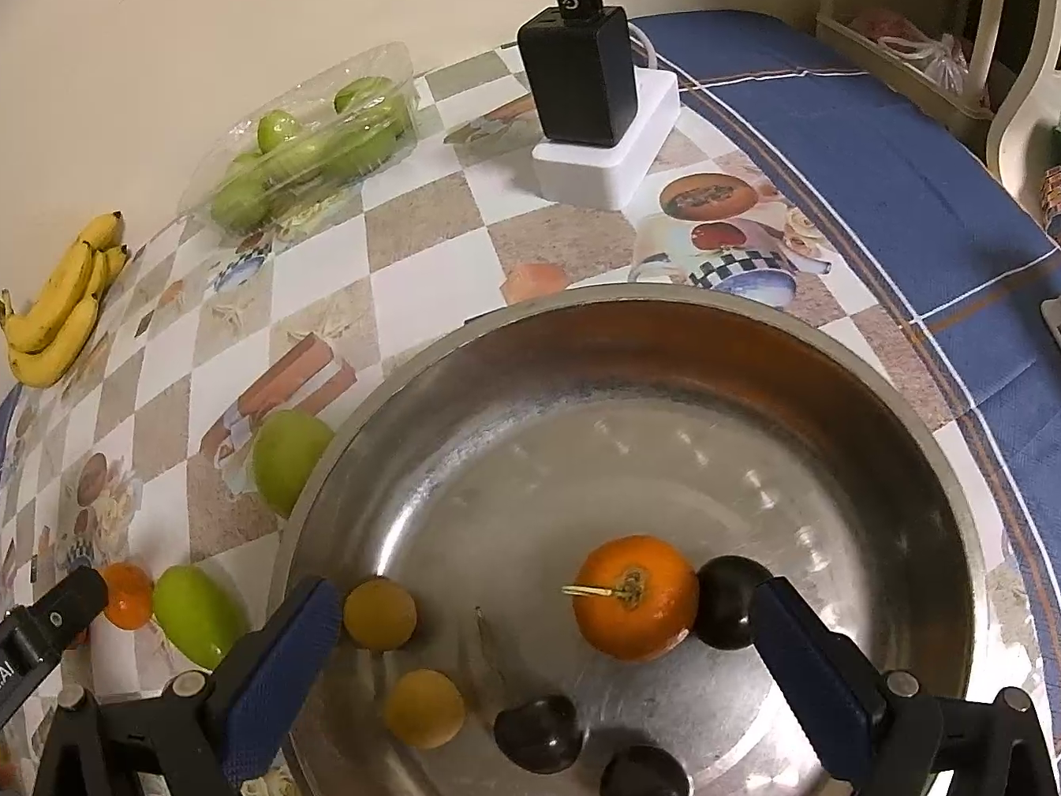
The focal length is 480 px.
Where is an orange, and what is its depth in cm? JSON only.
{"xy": [633, 592], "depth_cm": 12.1}
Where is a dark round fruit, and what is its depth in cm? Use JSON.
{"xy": [730, 581], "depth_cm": 12.6}
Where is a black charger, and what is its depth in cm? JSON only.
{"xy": [576, 47], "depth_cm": 14.8}
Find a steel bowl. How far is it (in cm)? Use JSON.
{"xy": [572, 421], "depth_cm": 17.7}
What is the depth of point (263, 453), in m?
0.164
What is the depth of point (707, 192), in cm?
21.4
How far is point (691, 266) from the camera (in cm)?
19.6
